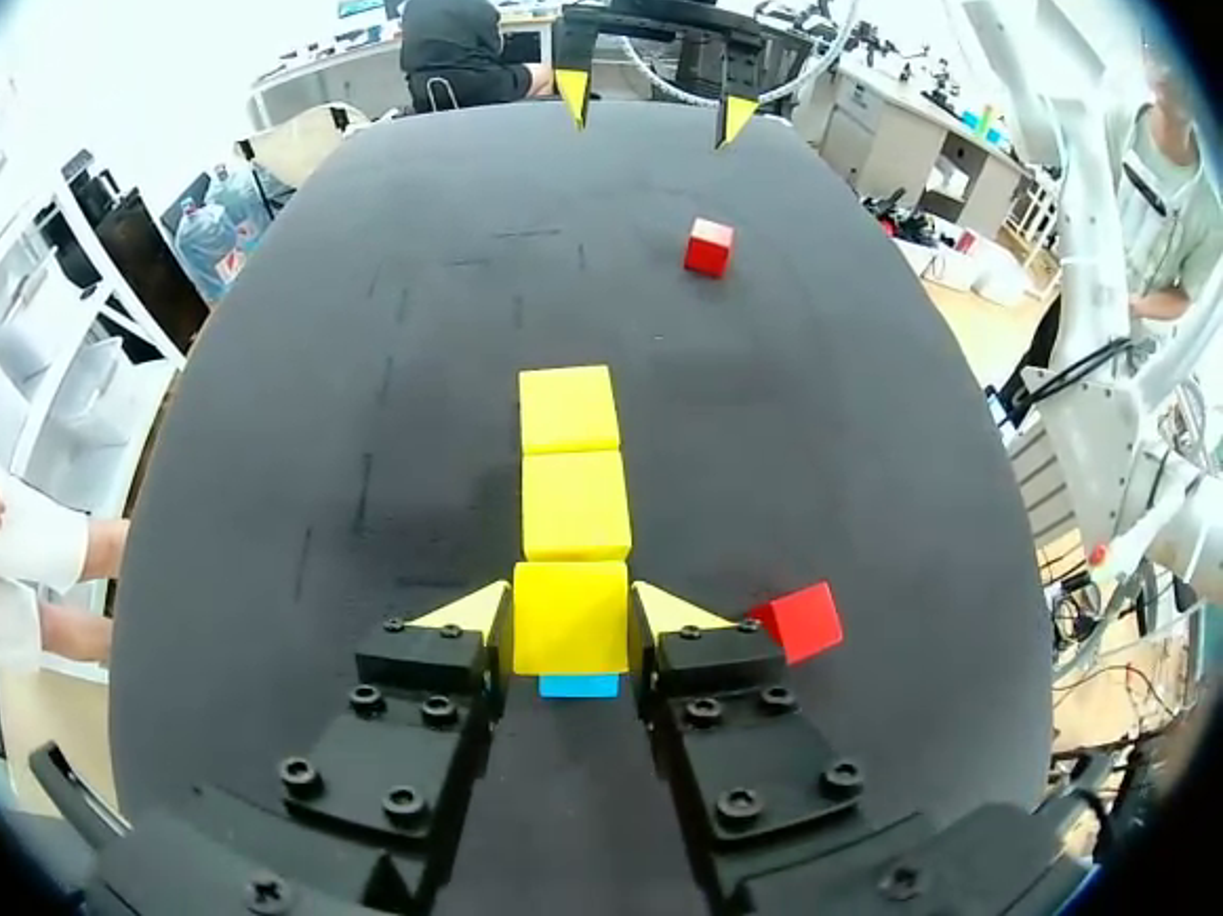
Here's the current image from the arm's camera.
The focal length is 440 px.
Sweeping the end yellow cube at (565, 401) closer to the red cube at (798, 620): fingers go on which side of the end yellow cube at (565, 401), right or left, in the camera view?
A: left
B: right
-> A
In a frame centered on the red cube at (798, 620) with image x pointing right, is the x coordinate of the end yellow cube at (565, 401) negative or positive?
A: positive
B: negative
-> B
